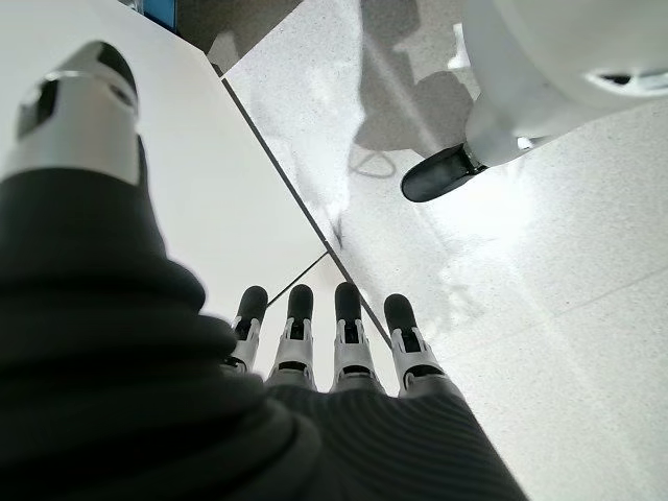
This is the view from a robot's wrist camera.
Input: What's the z-distance of the spot at <611, 308> from the camera? Round it.
Output: 54 centimeters
Input: From this vantage point, how far off is the spot at <416, 291>? Round it.
Output: 60 centimeters
Input: Please tell me the depth of the spot at <624, 240> as seen from the camera. Round it.
Output: 52 centimeters
Input: Now determine: the spot at <199, 67> or the spot at <237, 261>, which is farther from the camera?
Output: the spot at <199, 67>
Input: Checking: how far is the spot at <595, 300> from my camera right now? Round it.
Output: 54 centimeters
Input: How far away from the viewer does the spot at <452, 240> sit? Round it.
Output: 58 centimeters
Input: What's the distance between the spot at <237, 261> and the spot at <452, 240>? Round it.
Output: 42 centimeters
